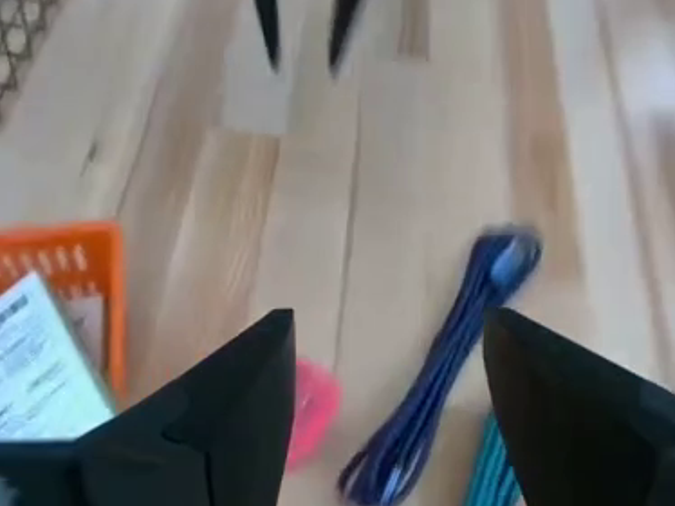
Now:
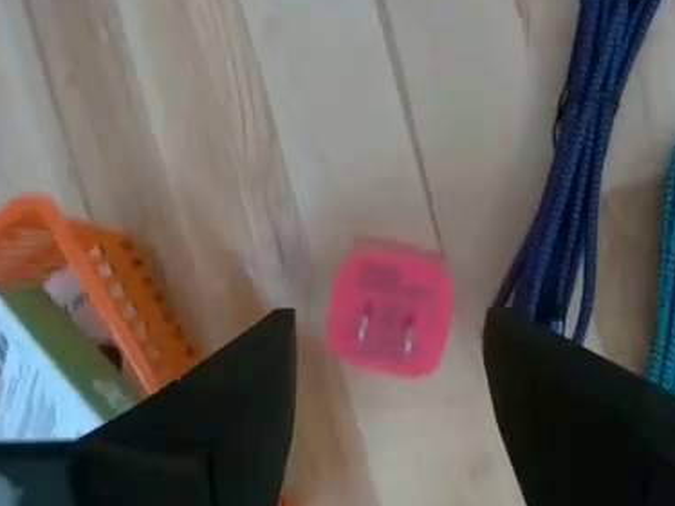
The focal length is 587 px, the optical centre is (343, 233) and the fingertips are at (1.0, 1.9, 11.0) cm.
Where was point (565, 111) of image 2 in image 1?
[437, 344]
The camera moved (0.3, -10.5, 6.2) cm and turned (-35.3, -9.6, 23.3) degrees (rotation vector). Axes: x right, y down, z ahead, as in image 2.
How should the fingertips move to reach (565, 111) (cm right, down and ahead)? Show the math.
Match in image 1: (437, 344)
Lens distortion: small
Without the rotation = (437, 344) rotated by (35.3, 9.6, -23.3) degrees = (518, -109)
Parallax in y = -109 - 111 = -220 px
Pixels from centre = -109 - 233 = -342 px
Depth = (focal length * move down - pixels from centre * move ahead) / parallax = (587 * (-10.5) - (-342) * 6.2) / (-220) = (-6163.5 - (-2120.4)) / (-220) = -4043.1 / (-220) = 18.4 cm
Right of the camera = (x - centre x) * depth / focal length = (565 - 343) * 18.4 / 587 = 7.0 cm
Down from the camera = (y - centre y) * depth / focal length = (111 - 233) * 18.4 / 587 = -3.8 cm
Offset = (right, down, depth) - fingertips = (7.0, -3.8, 18.4) - (1.0, 1.9, 11.0) = (6.0, -5.7, 7.4) cm
Would the fingertips close on that exact spot? no
